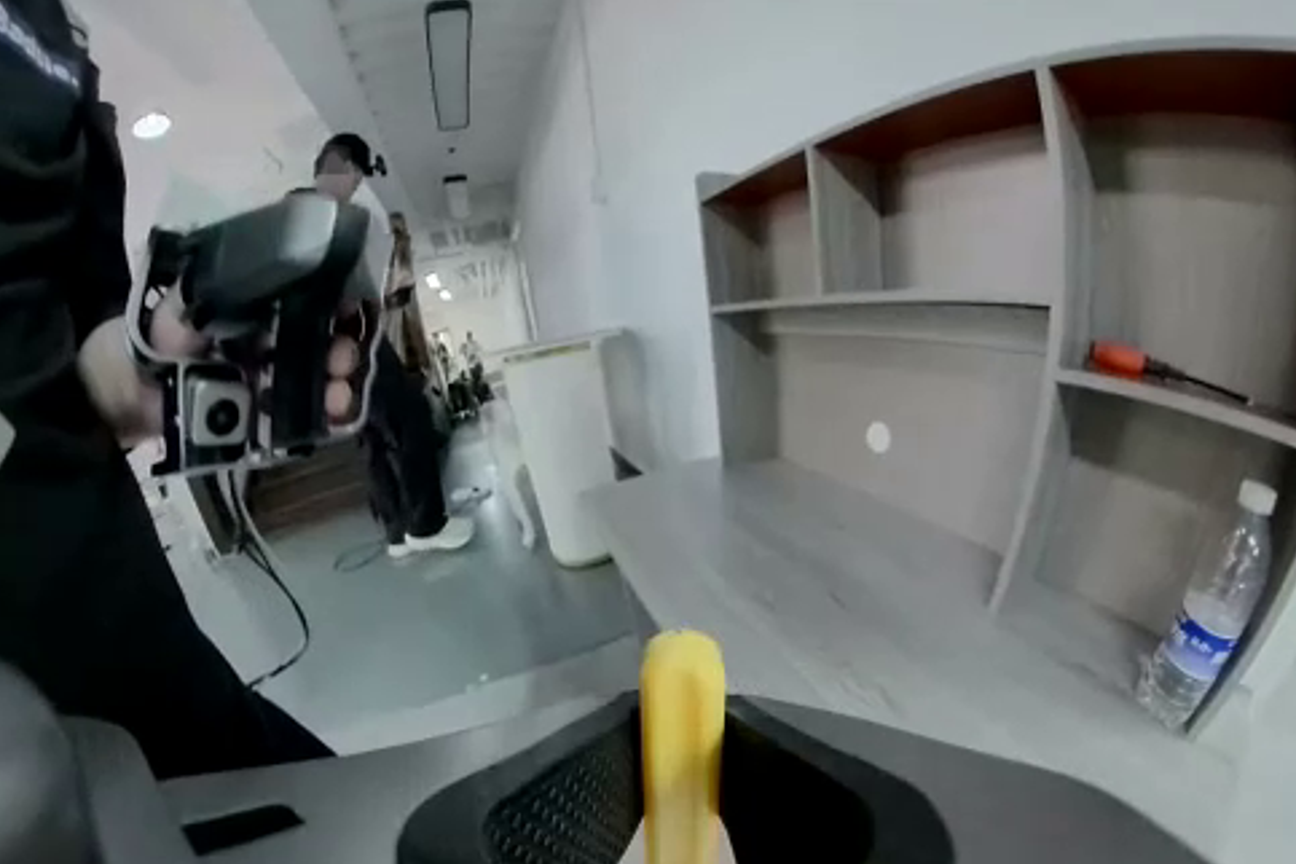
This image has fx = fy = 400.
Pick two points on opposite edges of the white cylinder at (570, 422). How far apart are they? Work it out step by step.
Real size ~ 71.6 cm
Edge pixels: (556, 343), (596, 562)
Size in the image = sqrt((596 - 556)**2 + (562 - 343)**2) = 223 px
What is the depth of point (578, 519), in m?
1.29
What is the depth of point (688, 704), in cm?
8.1
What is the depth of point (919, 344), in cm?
50.8
